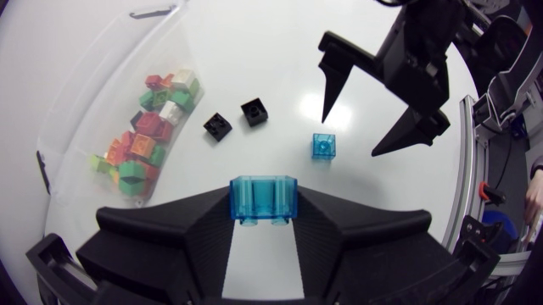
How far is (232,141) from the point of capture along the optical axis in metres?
0.293

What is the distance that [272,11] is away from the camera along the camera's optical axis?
420mm

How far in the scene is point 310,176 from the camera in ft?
0.854

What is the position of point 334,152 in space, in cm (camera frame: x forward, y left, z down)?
(24.5, -9.5, 2.0)

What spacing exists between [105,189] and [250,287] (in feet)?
0.757

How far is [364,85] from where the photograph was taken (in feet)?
1.008

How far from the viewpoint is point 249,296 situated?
0.664 ft

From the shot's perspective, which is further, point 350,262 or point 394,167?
point 394,167

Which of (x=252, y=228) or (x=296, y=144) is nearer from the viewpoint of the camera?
(x=252, y=228)

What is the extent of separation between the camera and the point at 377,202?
0.233 metres

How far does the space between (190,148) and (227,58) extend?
19.6cm

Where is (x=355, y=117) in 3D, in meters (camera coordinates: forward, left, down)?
(0.286, -0.150, -0.034)

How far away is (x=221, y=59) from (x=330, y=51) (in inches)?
10.48

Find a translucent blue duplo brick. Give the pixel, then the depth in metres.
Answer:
[264, 195], 0.091 metres

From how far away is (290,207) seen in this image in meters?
0.088

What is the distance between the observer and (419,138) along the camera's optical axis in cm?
15.0

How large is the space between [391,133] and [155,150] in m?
0.319

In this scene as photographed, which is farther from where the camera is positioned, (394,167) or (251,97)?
(251,97)
